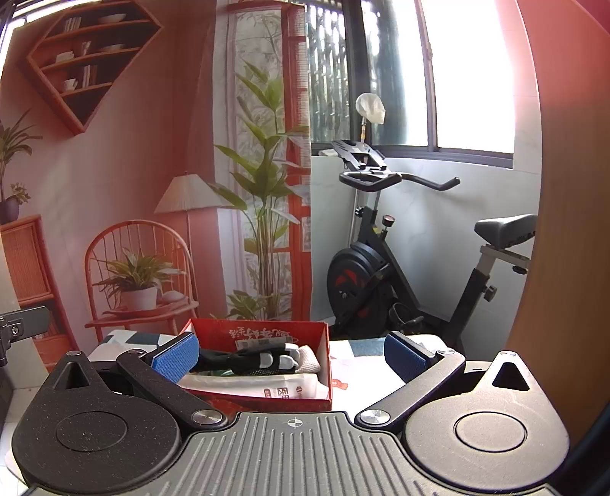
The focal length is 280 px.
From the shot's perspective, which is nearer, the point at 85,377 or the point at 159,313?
the point at 85,377

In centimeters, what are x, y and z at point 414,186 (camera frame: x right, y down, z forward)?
(60.7, -39.2, 126.6)

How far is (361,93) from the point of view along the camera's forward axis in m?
1.54

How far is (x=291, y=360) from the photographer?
473 mm

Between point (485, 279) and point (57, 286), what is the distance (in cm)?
145.8

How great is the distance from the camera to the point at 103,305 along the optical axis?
2.866 ft

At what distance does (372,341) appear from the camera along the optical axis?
73.1 centimetres

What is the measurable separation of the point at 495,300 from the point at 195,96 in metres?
1.37

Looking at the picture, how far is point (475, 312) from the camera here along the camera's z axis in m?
1.03

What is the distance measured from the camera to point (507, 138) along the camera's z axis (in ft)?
2.91

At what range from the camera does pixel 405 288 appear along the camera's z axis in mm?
1095

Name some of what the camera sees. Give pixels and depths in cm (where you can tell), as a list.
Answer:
- red cardboard box [259,332]: 60.8 cm
- wooden panel [564,229]
- white printed packet [267,387]: 39.5 cm
- patterned cloth [362,376]: 59.6 cm

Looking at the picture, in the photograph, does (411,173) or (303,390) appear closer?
(303,390)

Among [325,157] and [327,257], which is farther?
[327,257]

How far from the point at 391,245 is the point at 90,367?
155.7 cm

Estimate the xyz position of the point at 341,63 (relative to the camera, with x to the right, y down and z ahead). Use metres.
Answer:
(0.343, -1.396, 1.569)

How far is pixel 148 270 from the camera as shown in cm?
92.7

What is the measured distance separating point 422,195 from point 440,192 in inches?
4.38
